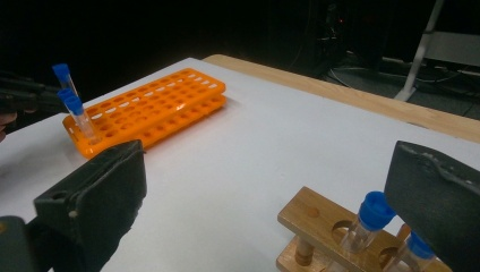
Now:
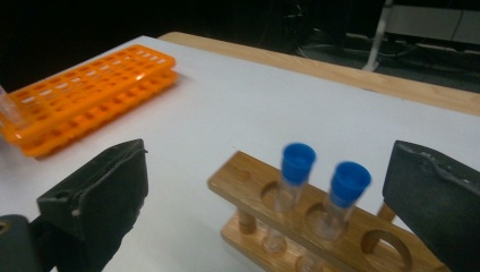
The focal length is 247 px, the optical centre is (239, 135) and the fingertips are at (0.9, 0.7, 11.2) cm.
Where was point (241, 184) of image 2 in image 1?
[311, 220]
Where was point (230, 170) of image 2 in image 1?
[299, 205]
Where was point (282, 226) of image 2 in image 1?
[353, 265]
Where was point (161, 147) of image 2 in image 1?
[213, 170]
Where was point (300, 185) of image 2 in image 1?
[376, 230]
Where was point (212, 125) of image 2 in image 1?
[260, 150]
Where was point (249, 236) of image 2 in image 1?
[305, 267]
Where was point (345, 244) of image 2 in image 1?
out of view
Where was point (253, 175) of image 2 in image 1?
[321, 212]
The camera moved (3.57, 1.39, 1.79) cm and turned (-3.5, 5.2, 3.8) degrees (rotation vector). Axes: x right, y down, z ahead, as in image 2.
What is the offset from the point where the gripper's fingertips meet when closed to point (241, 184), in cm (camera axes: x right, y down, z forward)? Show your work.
Match in image 1: (311, 220)
Lens distortion: small
Corrected for the turn = (311, 220) rotated by (3.5, -5.2, -3.8) degrees = (291, 198)
Parallax in x = 291 - 241 = 50 px
Pixels from centre = 291 - 239 = 52 px
Depth = (focal length * move right - pixels from centre * move ahead) / parallax = (247 * 3.57 - 52 * 1.79) / 50 = (881.79 - 93.08) / 50 = 788.71 / 50 = 15.8 cm
Right of the camera = (x - centre x) * depth / focal length = (241 - 239) * 15.8 / 247 = 0.1 cm
Down from the camera = (y - centre y) * depth / focal length = (184 - 135) * 15.8 / 247 = 3.1 cm
Offset = (right, down, depth) - fingertips = (0.1, 3.1, 15.8) - (0.9, 0.7, 11.2) = (-0.8, 2.4, 4.6) cm
Would the fingertips close on that exact spot? no
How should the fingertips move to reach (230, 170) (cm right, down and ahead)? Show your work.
Match in image 1: (299, 205)
Lens distortion: small
Corrected for the turn = (299, 205) rotated by (3.5, -5.2, -3.8) degrees = (279, 185)
Parallax in x = 279 - 230 = 49 px
Pixels from centre = 279 - 239 = 40 px
Depth = (focal length * move right - pixels from centre * move ahead) / parallax = (247 * 3.57 - 40 * 1.79) / 49 = (881.79 - 71.6) / 49 = 810.19 / 49 = 16.5 cm
Right of the camera = (x - centre x) * depth / focal length = (230 - 239) * 16.5 / 247 = -0.6 cm
Down from the camera = (y - centre y) * depth / focal length = (170 - 135) * 16.5 / 247 = 2.3 cm
Offset = (right, down, depth) - fingertips = (-0.6, 2.3, 16.5) - (0.9, 0.7, 11.2) = (-1.5, 1.6, 5.3) cm
Would the fingertips close on that exact spot? no
